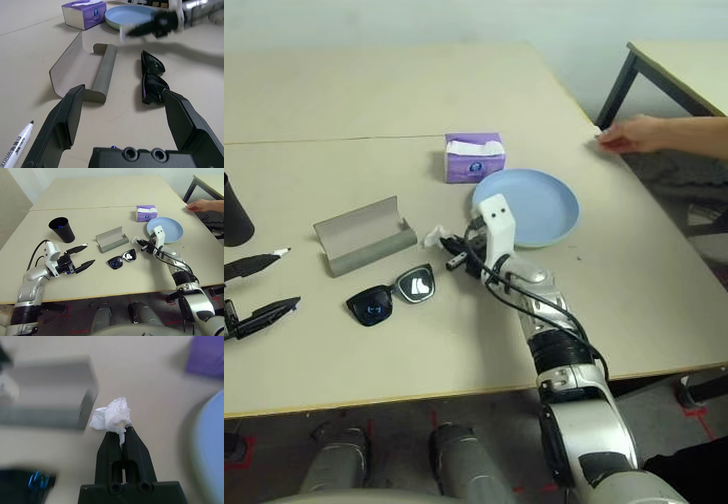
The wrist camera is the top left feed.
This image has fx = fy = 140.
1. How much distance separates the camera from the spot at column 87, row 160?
6.7 inches.
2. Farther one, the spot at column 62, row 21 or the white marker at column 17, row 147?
The spot at column 62, row 21.
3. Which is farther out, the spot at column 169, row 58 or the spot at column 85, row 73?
The spot at column 169, row 58.
